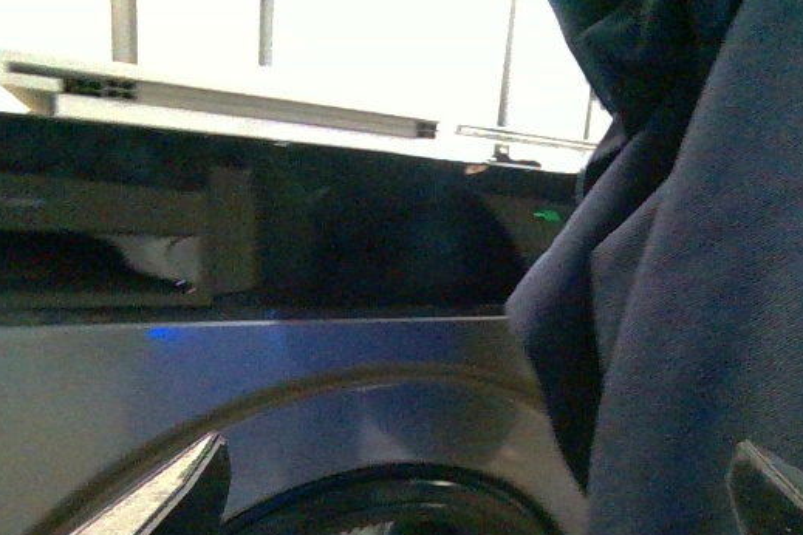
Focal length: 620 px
In the tool frame, the clothes near <741, 271> is offset from the fingertips by 8.0 centimeters to the right, 0.3 centimeters up and 7.6 centimeters forward.
The side-to-side move that centers the gripper on the washing machine near <231, 379> is 9.7 centimeters to the left.
